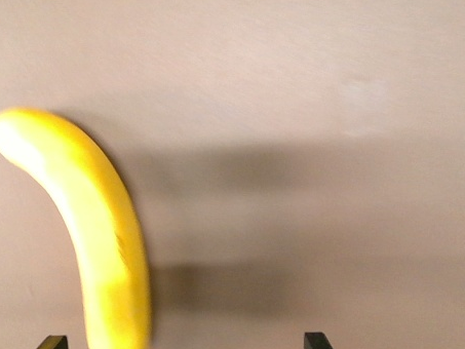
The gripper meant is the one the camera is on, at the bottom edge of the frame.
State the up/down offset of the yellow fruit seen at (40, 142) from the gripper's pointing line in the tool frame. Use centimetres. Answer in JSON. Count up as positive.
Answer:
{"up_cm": 8.5}
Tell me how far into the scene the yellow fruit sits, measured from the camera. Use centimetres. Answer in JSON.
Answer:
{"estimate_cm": 23.3}
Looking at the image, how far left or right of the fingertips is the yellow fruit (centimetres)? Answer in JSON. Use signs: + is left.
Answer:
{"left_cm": 9.2}
